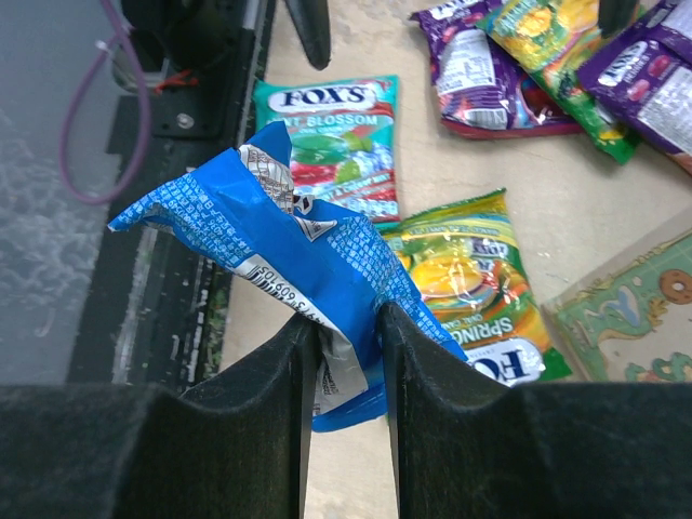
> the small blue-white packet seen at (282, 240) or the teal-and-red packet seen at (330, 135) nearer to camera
The nearer one is the small blue-white packet.
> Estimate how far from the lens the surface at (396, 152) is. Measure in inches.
About 15.1 in from the camera.
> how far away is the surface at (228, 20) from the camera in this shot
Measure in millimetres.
It's roughly 426 mm from the lens.
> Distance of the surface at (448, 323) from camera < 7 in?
No.
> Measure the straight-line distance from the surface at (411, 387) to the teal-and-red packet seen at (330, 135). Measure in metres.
I'd say 0.314 m.
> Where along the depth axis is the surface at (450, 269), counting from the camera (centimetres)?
Maybe 32.4 cm.
